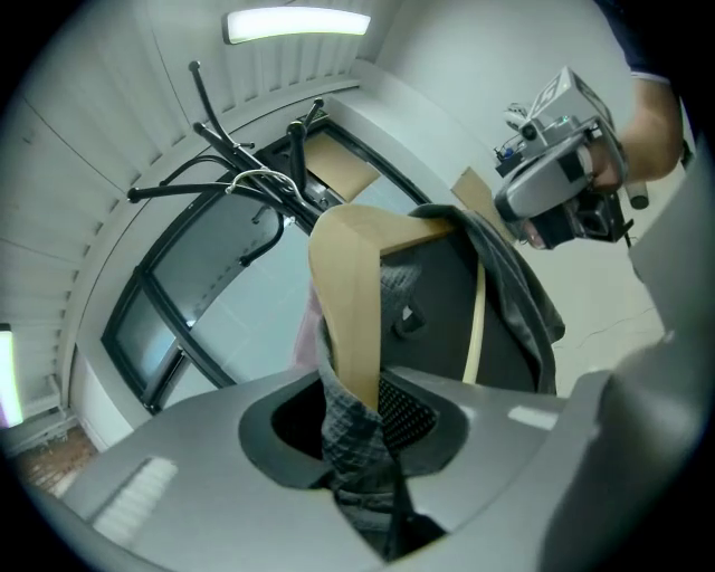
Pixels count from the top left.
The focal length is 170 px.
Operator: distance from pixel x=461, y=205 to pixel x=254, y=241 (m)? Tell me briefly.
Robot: Looks like 2.00 m.
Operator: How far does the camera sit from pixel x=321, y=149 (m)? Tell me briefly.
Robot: The depth is 1.47 m.
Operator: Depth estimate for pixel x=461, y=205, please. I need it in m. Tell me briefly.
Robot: Around 1.46 m.
